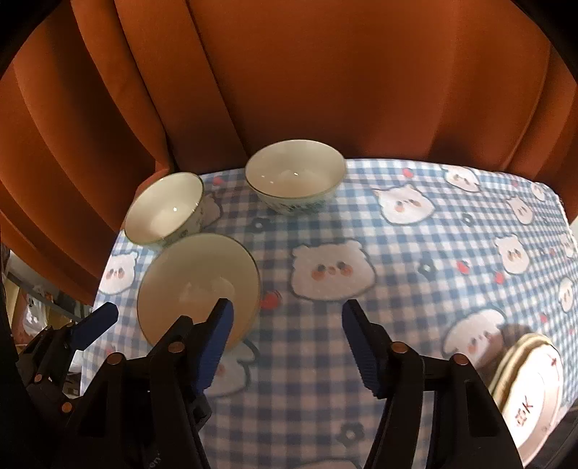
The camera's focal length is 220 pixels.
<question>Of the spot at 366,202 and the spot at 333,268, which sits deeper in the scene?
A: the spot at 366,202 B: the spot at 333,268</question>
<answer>A</answer>
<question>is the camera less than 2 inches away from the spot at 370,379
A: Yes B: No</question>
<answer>B</answer>
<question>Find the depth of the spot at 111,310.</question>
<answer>5 inches</answer>
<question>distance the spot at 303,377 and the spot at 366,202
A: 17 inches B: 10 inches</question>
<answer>B</answer>
